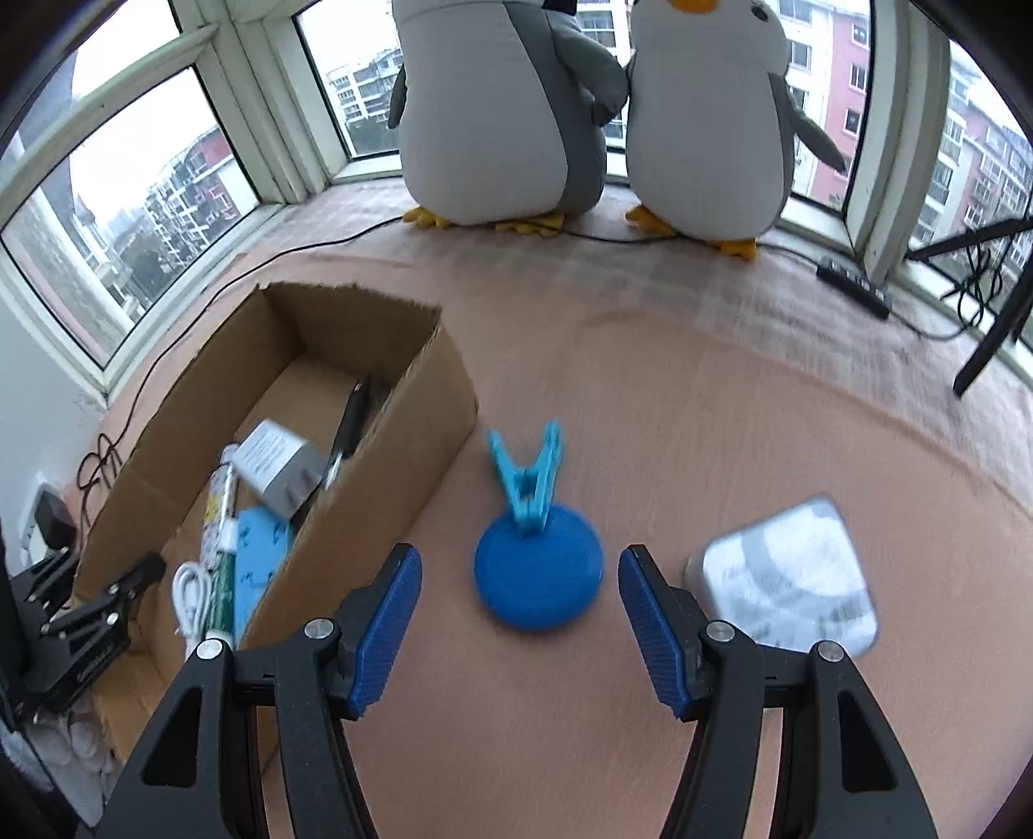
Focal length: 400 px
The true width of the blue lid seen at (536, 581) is 5 cm.
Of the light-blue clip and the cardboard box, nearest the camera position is the light-blue clip.
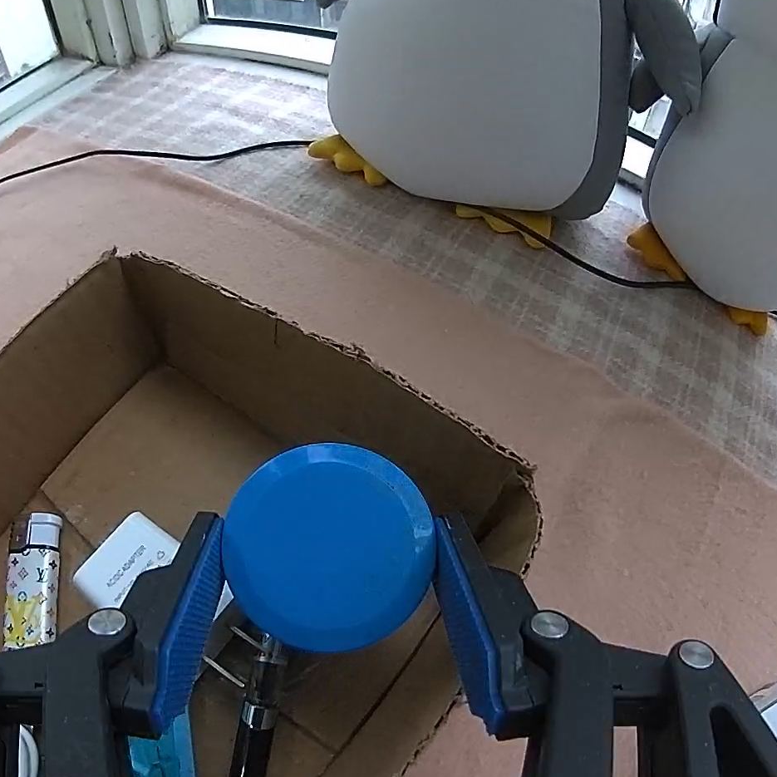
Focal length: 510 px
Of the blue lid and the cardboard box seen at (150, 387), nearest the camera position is the blue lid.
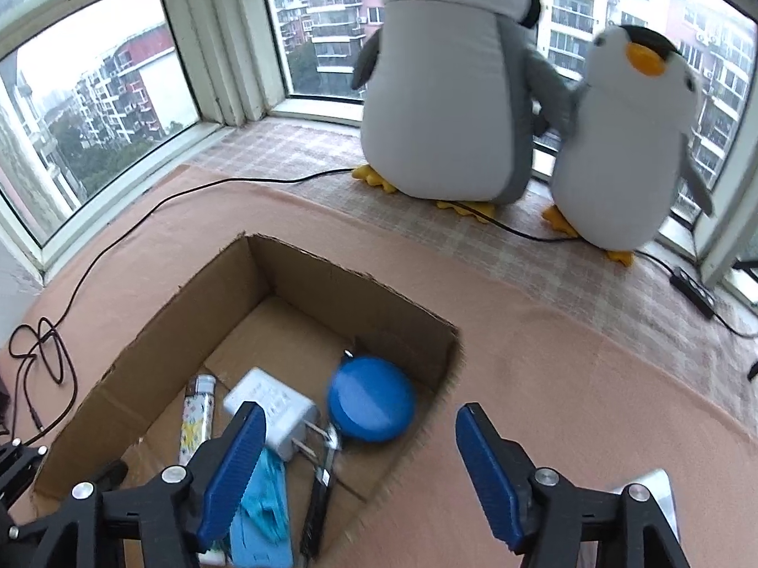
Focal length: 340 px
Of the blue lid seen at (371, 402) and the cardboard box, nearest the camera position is the blue lid.
